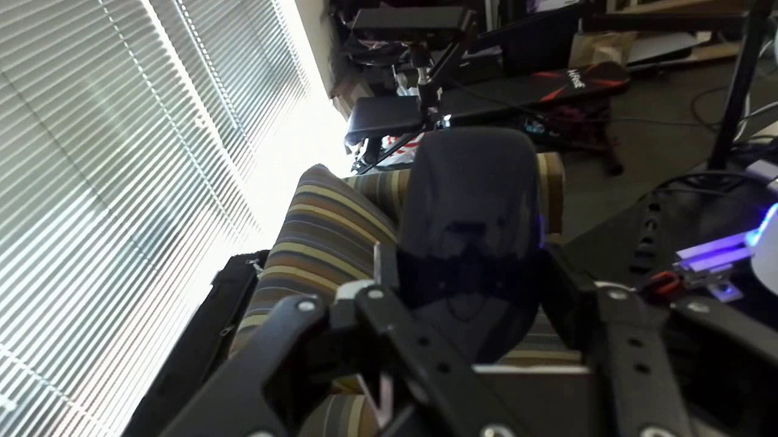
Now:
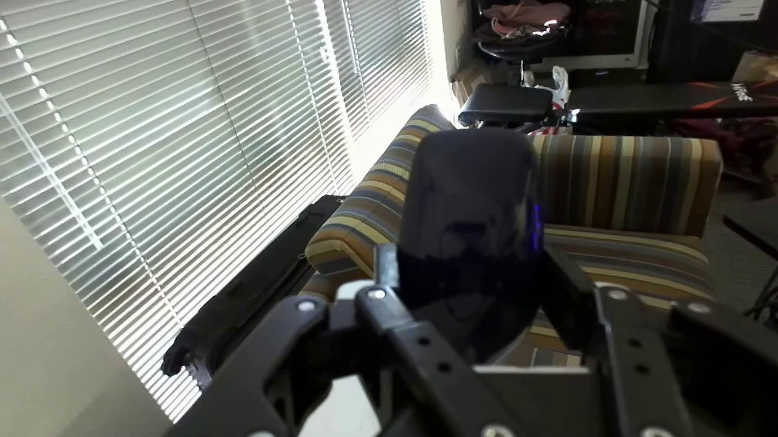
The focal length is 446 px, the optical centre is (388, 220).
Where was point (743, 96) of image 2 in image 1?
[577, 82]
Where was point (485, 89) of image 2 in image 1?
[365, 104]
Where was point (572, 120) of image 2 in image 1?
[446, 125]
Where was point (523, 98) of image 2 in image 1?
[400, 107]
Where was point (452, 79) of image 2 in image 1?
[331, 95]
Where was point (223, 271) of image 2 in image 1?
[148, 366]
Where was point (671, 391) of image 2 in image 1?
on the gripper
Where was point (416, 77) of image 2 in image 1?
[295, 99]
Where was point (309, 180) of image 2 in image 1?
[213, 245]
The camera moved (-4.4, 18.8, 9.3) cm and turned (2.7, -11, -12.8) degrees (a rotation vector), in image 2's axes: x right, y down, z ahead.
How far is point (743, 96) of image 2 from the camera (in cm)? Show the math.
Match in image 1: (577, 82)
Lens distortion: small
Corrected for the turn = (577, 82) rotated by (-2.7, 11, 12.8) degrees = (712, 150)
Parallax in y = 150 - 96 = 54 px
Pixels from centre = 150 - 220 = -70 px
Depth = (focal length · move down - pixels from centre · move ahead) / parallax = (446 · 18.8 - (-70) · 9.3) / 54 = (8384.8 - (-651)) / 54 = 9035.8 / 54 = 167.3 cm
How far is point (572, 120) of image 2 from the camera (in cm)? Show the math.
Match in image 1: (446, 125)
Lens distortion: small
Corrected for the turn = (446, 125) rotated by (-2.7, 11, 12.8) degrees = (553, 168)
Parallax in y = 168 - 120 = 48 px
Pixels from centre = 168 - 220 = -52 px
Depth = (focal length · move down - pixels from centre · move ahead) / parallax = (446 · 18.8 - (-52) · 9.3) / 48 = (8384.8 - (-483.6)) / 48 = 8868.4 / 48 = 184.8 cm
